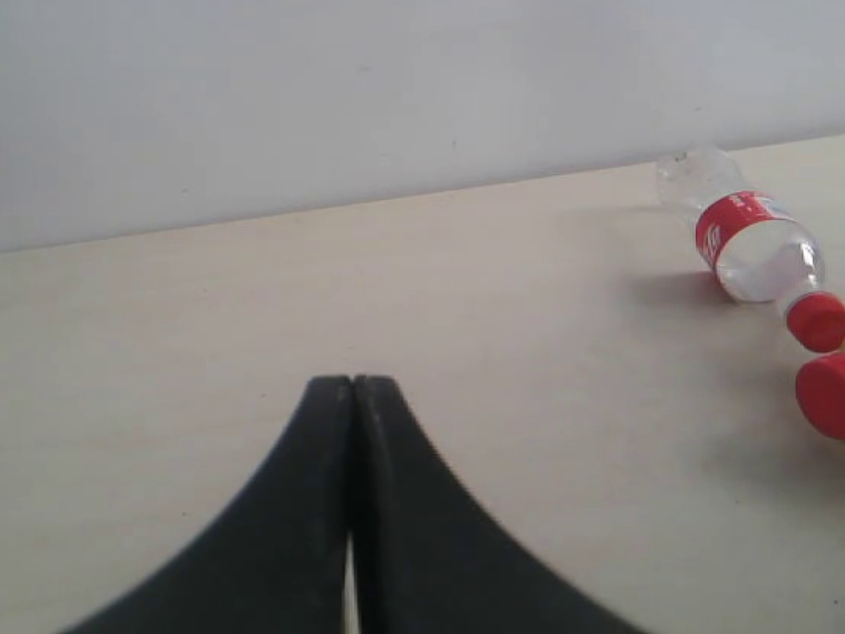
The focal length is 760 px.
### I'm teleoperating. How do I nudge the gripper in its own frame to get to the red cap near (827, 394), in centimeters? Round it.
23 centimeters right; 14 centimeters down; 22 centimeters forward

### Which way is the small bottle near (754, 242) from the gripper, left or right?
right

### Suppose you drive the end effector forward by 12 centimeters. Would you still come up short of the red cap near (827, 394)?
yes

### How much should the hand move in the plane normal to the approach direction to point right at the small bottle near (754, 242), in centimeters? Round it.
25 centimeters right; 10 centimeters down

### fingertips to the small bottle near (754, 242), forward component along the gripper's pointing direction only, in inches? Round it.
14 inches

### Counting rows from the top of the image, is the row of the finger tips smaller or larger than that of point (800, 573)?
smaller

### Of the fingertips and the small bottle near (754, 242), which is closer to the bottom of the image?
the fingertips

